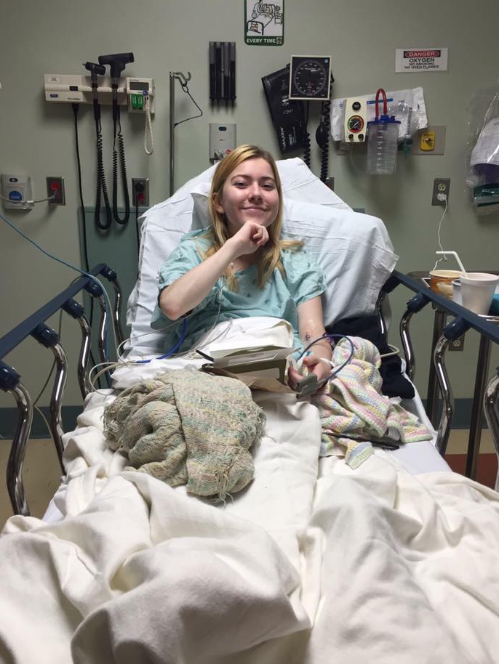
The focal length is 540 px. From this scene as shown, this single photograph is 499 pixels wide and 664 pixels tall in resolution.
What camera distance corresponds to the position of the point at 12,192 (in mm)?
2353

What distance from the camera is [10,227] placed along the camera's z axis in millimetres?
2414

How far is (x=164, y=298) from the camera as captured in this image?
5.24 ft

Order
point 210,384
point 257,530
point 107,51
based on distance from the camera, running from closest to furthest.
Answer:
point 257,530, point 210,384, point 107,51

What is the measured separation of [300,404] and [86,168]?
5.45 ft

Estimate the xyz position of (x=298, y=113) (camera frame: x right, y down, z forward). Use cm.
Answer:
(21, -96, 236)

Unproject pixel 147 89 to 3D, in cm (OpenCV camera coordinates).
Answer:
(-43, -101, 225)

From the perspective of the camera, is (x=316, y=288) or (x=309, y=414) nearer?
(x=309, y=414)

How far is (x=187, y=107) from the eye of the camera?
2.33 meters

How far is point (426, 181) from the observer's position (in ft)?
8.15

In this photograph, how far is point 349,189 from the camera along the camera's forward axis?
2478 millimetres

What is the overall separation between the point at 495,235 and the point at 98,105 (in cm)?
191

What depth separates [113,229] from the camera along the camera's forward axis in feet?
8.02

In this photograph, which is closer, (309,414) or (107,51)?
(309,414)

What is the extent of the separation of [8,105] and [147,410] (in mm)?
1858

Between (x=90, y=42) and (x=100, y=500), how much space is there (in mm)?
2077

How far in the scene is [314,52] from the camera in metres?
2.32

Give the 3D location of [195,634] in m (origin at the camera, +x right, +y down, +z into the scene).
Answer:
(-0.06, 0.35, 0.62)

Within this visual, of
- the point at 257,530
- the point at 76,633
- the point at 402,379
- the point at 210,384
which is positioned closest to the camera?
the point at 76,633

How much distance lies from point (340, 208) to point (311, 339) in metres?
0.69

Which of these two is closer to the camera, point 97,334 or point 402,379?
point 402,379

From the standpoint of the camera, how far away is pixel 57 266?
2.48 meters

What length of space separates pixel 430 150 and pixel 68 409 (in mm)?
2096
